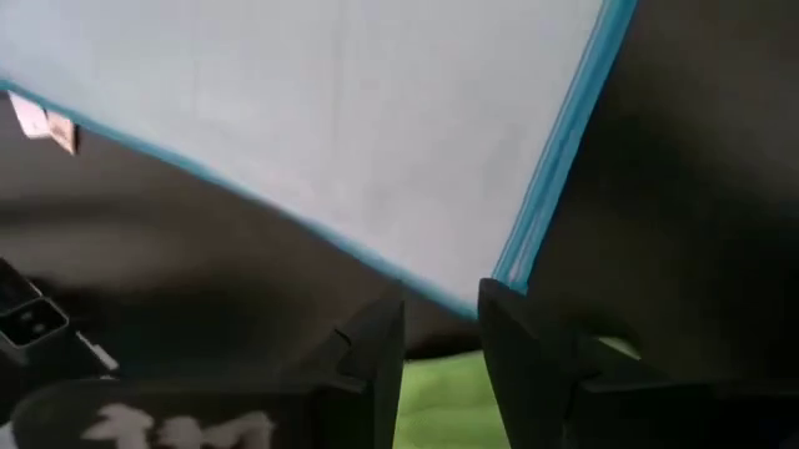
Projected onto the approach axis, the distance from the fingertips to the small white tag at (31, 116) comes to 0.224 m.
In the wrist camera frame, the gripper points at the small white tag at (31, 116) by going up.
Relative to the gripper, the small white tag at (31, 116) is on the left.
